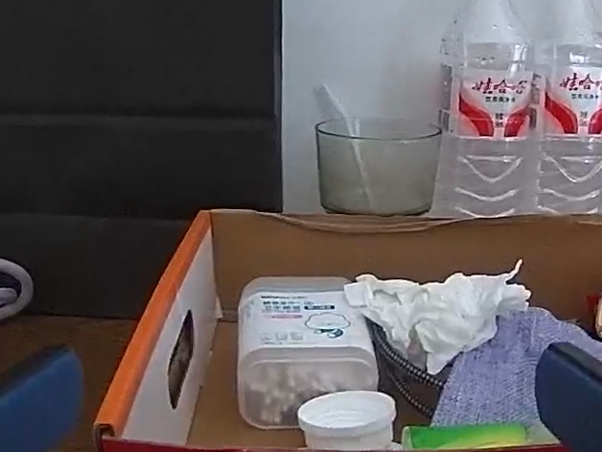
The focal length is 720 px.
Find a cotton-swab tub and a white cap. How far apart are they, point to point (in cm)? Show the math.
Cotton-swab tub: pixel (304, 347), depth ≈ 31.6 cm
White cap: pixel (345, 416), depth ≈ 28.8 cm
Offset across the image ≈ 2.9 cm
Depth offset = 31.6 − 28.8 = 2.8 cm
Distance = √(offset across the image² + depth offset²) = √(2.9² + 2.8²) = 4.0 cm
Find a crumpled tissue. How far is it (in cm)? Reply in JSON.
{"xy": [444, 303], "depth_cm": 32.8}
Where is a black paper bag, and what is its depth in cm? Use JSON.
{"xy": [88, 31], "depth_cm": 40.5}
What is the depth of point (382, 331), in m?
0.345
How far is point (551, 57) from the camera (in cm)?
47.2
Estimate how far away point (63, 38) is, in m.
0.406
